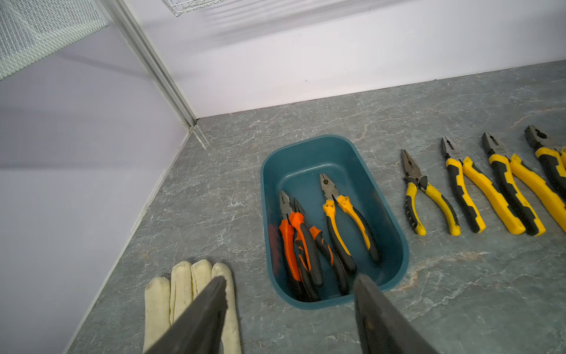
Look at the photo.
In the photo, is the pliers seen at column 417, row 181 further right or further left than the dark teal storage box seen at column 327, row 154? right
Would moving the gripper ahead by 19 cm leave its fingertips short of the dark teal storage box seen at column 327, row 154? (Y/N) Y
